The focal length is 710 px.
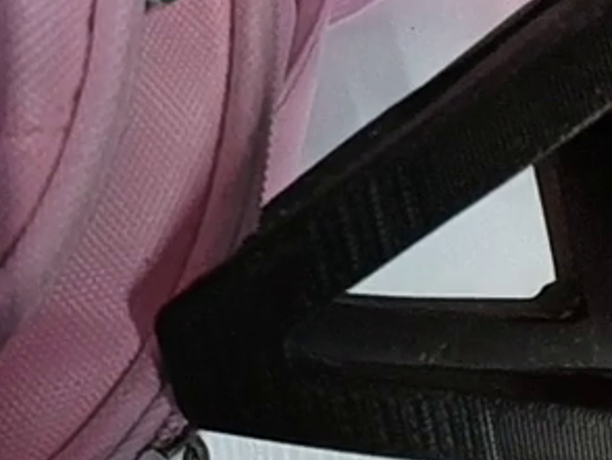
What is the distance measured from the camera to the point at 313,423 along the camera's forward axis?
0.250 ft

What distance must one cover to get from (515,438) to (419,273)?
0.135m

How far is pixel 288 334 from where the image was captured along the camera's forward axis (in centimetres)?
7.6

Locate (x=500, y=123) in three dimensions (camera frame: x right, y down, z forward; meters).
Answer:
(0.020, -0.010, 0.070)

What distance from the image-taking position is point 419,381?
0.253 feet

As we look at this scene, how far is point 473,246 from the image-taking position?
221 mm

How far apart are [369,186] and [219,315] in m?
0.021

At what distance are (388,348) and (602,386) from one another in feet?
0.086

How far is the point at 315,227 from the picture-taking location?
0.244 feet

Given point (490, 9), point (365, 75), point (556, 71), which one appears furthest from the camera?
point (490, 9)

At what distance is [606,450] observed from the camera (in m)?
0.076

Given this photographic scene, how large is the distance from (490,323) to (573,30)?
0.117 ft

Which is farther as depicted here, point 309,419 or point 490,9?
point 490,9

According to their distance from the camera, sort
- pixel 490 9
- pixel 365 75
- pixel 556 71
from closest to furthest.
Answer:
pixel 556 71 → pixel 365 75 → pixel 490 9

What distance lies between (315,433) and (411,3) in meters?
0.175

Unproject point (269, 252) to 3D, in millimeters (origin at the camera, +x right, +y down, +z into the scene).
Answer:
(-4, 2, 75)

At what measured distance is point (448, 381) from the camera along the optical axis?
0.078 metres

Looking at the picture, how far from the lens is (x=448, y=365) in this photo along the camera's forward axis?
0.267 feet

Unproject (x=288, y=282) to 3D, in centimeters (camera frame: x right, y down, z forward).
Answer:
(-0.2, 0.5, 7.4)

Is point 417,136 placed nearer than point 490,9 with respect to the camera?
Yes

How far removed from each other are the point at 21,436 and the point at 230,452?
0.370 feet

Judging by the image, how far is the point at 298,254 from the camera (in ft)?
0.244
